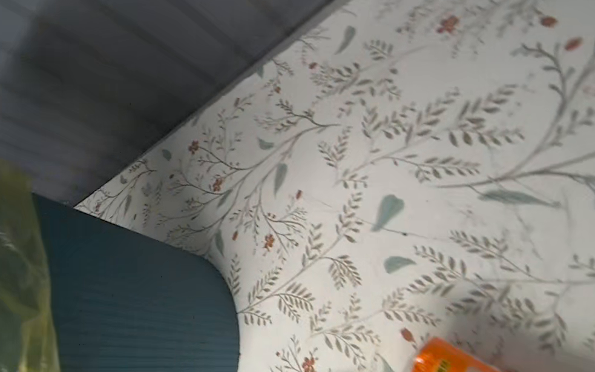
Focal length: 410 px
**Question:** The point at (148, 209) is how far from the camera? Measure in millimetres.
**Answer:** 532 millimetres

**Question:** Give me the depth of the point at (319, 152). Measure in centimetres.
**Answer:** 38.9 centimetres

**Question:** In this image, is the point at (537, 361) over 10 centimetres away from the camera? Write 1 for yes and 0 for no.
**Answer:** 1

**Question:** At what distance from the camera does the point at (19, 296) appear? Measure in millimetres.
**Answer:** 207 millimetres

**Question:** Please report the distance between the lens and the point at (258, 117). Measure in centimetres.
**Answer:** 45.2 centimetres

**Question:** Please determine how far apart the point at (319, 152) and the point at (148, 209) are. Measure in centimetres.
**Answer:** 27.0 centimetres

